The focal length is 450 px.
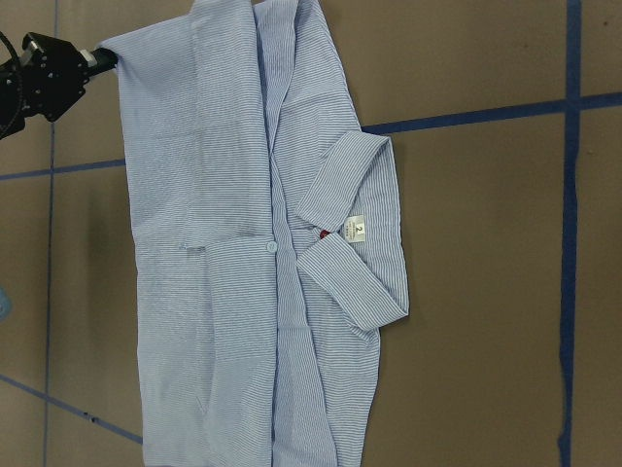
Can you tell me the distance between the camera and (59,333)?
751mm

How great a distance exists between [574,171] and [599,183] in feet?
0.060

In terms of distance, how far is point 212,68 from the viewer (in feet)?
1.777

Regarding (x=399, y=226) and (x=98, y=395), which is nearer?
(x=399, y=226)

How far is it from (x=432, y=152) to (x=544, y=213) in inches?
4.14

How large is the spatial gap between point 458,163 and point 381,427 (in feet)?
0.827

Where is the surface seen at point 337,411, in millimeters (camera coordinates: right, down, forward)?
(25, 177, 445)

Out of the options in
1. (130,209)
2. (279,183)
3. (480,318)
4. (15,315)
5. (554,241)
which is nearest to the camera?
(554,241)

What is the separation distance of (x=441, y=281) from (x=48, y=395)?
0.721 meters

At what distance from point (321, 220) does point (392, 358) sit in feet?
0.494

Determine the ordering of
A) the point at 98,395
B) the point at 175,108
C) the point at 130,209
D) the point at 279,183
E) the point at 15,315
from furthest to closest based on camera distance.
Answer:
the point at 15,315 → the point at 98,395 → the point at 130,209 → the point at 175,108 → the point at 279,183

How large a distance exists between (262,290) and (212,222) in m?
0.112

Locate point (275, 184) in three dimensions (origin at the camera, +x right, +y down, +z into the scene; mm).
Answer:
(-40, -52, 493)

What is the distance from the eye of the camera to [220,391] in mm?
517

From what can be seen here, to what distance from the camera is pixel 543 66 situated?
0.351m

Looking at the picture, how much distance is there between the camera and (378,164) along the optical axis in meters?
0.426

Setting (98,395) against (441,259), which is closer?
(441,259)

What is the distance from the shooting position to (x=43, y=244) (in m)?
0.787

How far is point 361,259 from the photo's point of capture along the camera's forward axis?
0.429m

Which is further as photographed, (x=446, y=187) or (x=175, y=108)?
(x=175, y=108)

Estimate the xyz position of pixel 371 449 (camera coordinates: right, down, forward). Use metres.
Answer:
(0.057, 0.207, 0.427)

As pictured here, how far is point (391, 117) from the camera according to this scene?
0.421 metres

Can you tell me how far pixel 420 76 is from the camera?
1.333 feet
